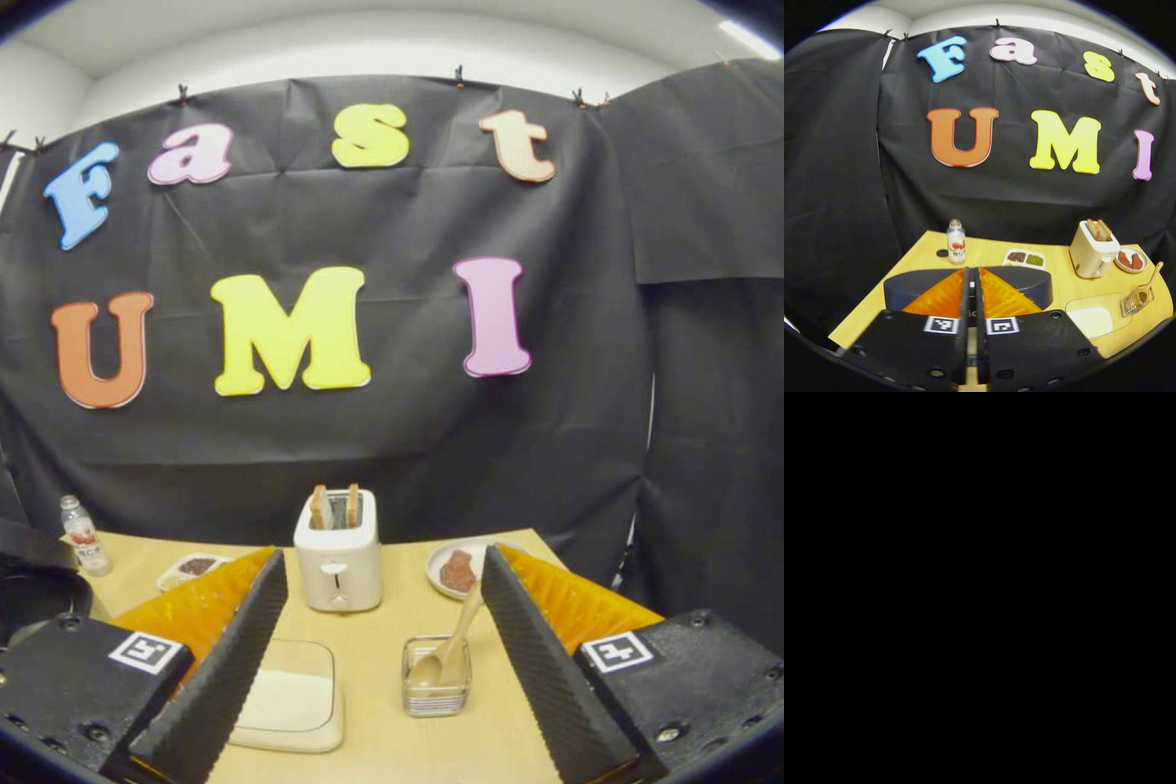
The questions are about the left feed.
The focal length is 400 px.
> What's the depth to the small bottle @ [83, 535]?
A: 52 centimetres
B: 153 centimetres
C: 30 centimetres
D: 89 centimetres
A
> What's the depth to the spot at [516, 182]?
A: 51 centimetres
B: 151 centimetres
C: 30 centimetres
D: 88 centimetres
D
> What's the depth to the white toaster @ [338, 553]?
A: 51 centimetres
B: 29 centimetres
A
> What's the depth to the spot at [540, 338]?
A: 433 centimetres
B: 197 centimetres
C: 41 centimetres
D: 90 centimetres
D
